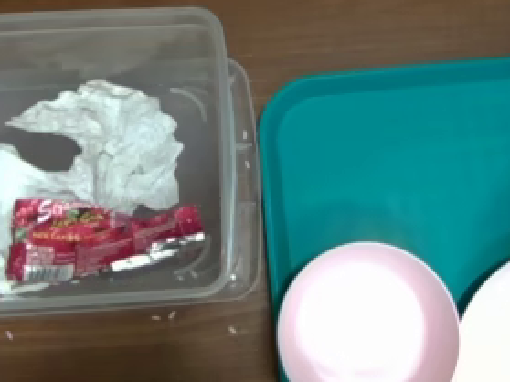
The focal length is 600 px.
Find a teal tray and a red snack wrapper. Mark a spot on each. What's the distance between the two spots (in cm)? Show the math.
Teal tray: pixel (472, 163), depth ≈ 46.5 cm
Red snack wrapper: pixel (77, 240), depth ≈ 42.2 cm
Difference across the image ≈ 30.0 cm
Depth difference = 46.5 - 42.2 = 4.3 cm
Total distance = √(difference across the image² + depth difference²) = √(30.0² + 4.3²) = 30.3 cm
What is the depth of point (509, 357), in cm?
42.6
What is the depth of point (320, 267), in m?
0.41
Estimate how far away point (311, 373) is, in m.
0.40
